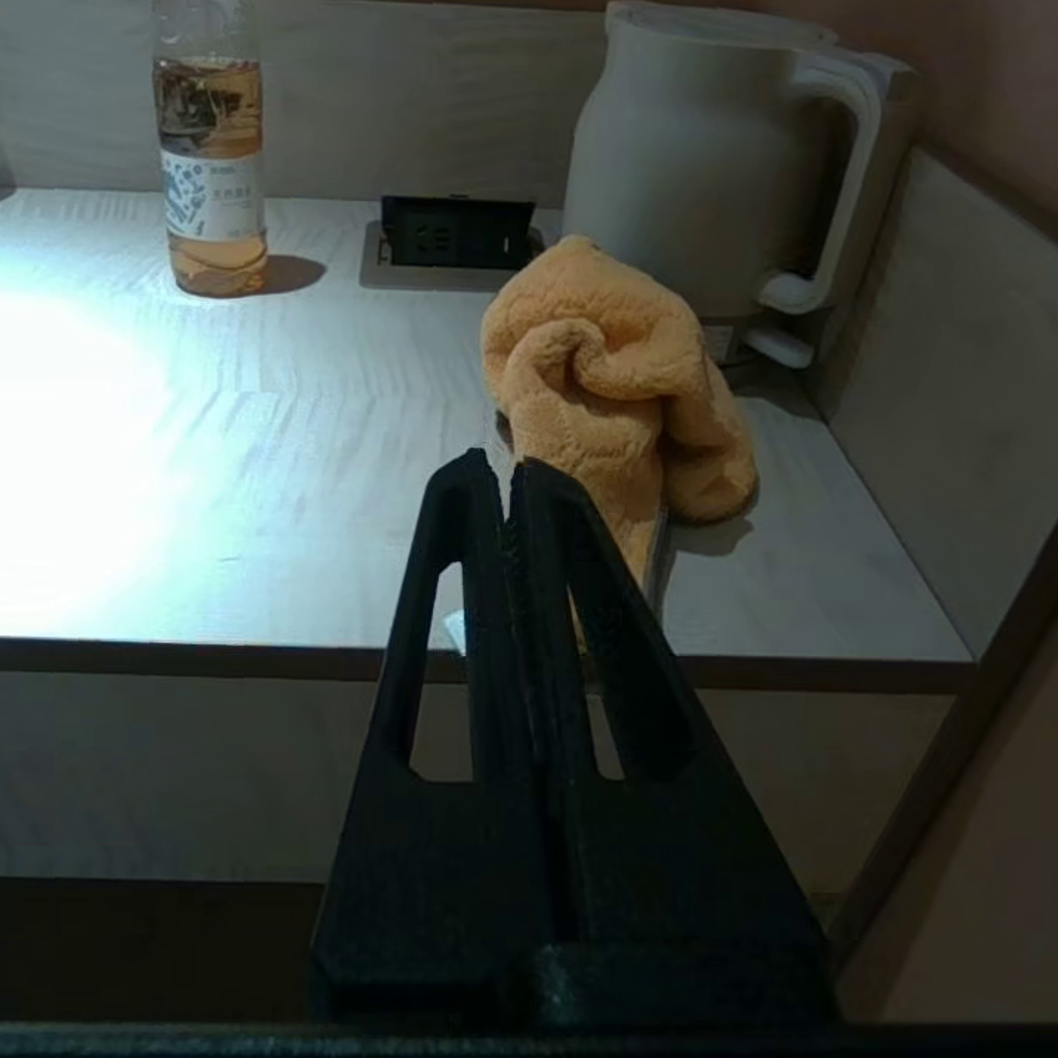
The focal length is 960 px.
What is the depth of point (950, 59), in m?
0.45
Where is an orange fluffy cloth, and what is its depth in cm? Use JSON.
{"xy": [606, 387], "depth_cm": 40.5}
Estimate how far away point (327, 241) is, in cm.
72.0
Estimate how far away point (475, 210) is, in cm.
69.6
